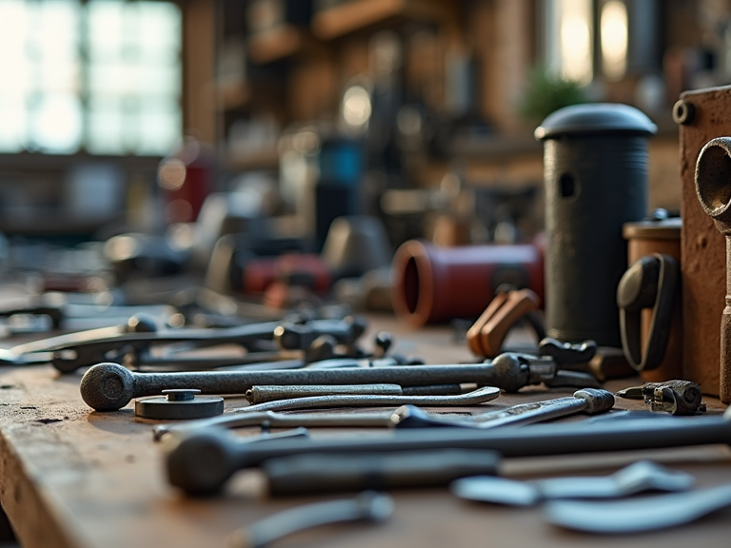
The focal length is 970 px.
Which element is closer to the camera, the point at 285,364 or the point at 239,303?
the point at 285,364

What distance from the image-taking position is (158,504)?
0.59 metres

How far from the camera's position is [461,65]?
12.0 feet

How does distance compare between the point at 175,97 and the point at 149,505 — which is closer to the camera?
the point at 149,505

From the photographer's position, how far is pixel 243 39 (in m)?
6.49

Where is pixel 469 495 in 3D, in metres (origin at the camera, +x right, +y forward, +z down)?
(0.06, 0.59, 0.13)

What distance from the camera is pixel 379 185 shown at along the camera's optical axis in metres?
3.38

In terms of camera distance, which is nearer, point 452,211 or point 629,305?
point 629,305

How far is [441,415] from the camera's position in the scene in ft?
2.88

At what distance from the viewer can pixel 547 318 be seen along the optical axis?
1.26m

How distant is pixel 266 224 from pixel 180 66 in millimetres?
4367

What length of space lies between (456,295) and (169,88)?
19.3 ft

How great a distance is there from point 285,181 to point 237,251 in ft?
5.01

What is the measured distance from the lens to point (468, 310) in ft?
5.43

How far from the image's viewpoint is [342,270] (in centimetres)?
227

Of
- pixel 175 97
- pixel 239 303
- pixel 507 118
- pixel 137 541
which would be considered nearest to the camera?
pixel 137 541

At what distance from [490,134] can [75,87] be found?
4108mm

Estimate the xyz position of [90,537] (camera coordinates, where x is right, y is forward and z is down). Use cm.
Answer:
(-15, 53, 15)

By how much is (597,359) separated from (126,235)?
3082 mm

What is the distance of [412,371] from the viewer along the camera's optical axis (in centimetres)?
97

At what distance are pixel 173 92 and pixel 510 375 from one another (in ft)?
21.3

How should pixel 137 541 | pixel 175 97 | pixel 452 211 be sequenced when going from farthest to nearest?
pixel 175 97, pixel 452 211, pixel 137 541

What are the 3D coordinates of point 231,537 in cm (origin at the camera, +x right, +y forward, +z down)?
(-7, 53, 15)
